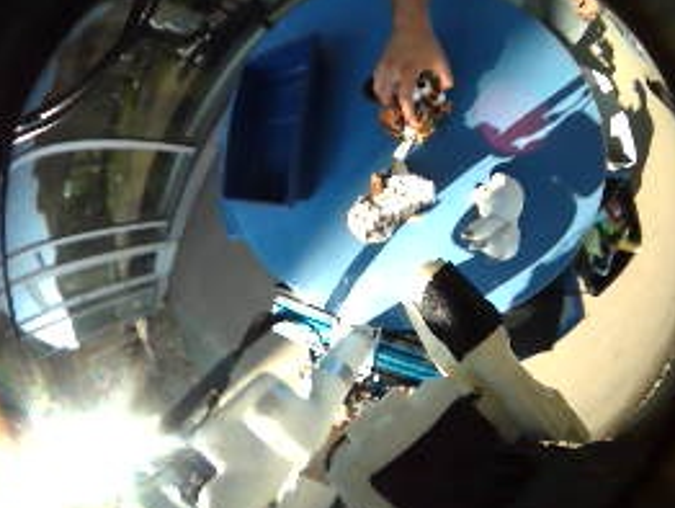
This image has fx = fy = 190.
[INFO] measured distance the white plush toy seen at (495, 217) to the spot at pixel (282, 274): 0.513 m
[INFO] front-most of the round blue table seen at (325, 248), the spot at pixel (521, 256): the spot at pixel (521, 256)
